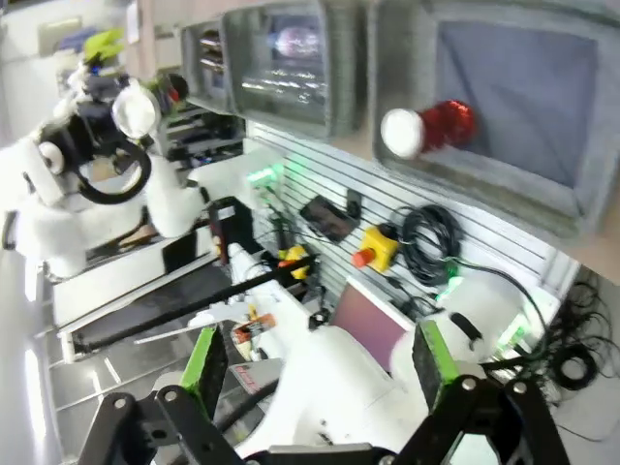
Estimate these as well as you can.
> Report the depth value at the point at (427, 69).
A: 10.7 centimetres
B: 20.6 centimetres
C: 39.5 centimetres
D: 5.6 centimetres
C
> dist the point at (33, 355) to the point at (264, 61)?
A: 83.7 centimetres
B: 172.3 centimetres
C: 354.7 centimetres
C
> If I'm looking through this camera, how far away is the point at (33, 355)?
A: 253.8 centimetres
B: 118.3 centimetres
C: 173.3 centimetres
A
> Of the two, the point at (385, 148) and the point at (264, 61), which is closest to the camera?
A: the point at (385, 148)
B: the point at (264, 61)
A
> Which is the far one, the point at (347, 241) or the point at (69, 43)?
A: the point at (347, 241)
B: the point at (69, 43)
B
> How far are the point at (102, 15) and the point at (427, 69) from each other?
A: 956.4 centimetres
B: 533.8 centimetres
B
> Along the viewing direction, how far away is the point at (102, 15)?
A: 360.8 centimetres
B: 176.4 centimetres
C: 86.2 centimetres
A
